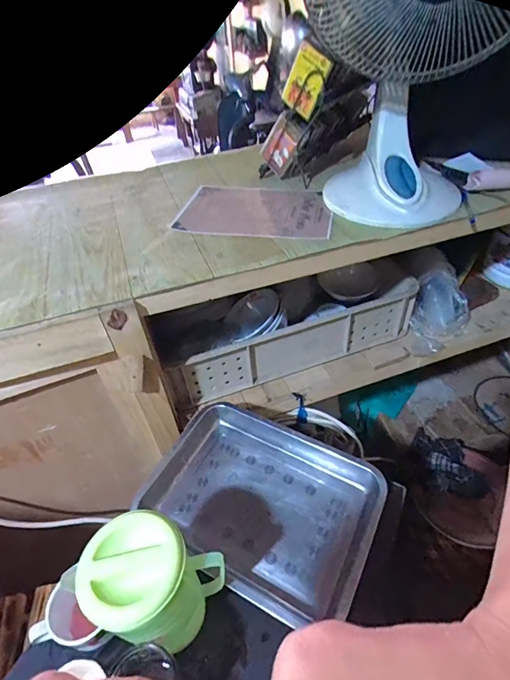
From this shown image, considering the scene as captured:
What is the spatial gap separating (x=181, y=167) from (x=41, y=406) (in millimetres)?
696

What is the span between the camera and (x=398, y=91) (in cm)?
74.0

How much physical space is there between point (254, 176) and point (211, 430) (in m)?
0.61

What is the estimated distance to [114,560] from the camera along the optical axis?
40.6 centimetres

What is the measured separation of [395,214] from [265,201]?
10.99 inches

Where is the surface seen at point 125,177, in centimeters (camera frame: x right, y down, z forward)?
(-33.2, -41.9, 99.9)

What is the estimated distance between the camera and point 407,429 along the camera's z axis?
4.283 feet

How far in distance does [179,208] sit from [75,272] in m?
0.28

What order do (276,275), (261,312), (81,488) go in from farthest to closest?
(261,312), (81,488), (276,275)

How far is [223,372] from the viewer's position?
2.723ft

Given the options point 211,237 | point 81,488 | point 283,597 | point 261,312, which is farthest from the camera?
point 261,312

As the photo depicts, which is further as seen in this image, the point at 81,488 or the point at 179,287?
the point at 81,488

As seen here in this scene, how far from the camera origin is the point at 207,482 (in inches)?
26.51

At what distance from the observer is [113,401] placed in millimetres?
710

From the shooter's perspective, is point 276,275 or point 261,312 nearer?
point 276,275

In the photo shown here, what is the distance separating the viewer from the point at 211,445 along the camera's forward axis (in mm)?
715

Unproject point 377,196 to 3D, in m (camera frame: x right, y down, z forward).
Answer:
(0.233, -0.273, 0.740)

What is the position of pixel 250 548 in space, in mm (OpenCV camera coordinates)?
(-7, 320, 596)

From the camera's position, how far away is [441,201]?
724mm

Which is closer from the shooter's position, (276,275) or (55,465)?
(276,275)

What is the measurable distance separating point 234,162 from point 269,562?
33.87 inches

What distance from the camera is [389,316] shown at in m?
0.91
